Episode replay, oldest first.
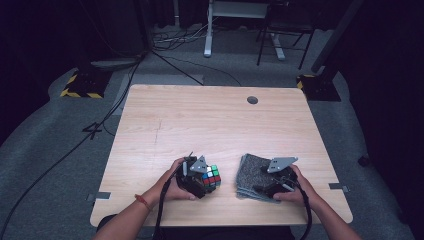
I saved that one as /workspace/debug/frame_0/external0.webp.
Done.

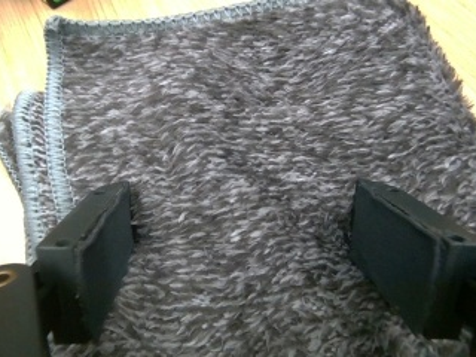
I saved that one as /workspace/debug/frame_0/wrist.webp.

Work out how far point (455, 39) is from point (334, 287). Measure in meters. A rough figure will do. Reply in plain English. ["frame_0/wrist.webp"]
I get 0.14 metres.
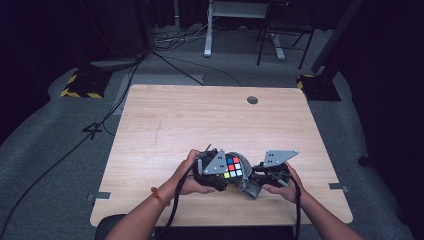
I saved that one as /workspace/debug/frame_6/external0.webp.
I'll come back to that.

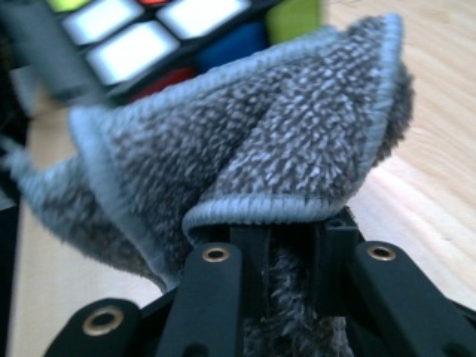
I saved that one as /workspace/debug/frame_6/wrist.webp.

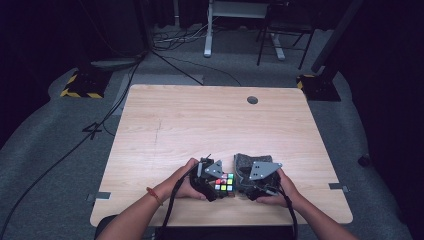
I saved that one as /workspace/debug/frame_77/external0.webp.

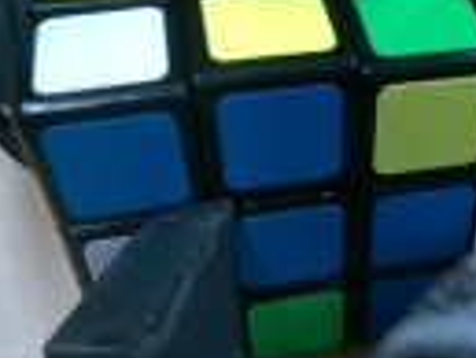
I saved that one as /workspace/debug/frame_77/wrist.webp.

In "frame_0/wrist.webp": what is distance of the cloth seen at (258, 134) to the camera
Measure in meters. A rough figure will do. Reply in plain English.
The depth is 0.10 metres.
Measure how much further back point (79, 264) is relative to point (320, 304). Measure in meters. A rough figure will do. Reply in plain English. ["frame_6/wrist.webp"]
0.11 metres farther.
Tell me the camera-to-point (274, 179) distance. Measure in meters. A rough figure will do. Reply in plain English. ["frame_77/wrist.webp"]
The camera is 0.09 metres from point (274, 179).
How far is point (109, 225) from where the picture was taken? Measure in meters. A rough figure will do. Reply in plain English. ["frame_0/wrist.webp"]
Point (109, 225) sits about 0.07 metres away.
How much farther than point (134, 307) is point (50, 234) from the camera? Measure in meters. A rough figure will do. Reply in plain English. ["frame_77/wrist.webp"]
Estimated 0.09 metres.
